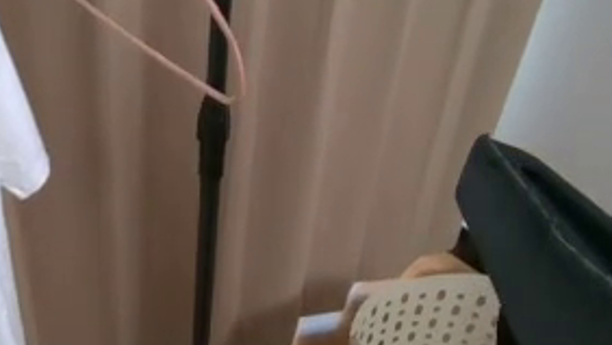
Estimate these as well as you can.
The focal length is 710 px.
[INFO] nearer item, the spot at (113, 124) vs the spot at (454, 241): spot at (113, 124)
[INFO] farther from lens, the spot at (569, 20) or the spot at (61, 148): spot at (569, 20)
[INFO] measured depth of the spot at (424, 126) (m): 1.48
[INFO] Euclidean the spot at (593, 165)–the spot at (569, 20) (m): 0.30
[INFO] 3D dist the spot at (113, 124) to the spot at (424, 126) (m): 0.76
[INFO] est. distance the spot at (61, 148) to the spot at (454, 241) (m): 1.24
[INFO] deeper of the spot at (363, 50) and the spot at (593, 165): spot at (593, 165)
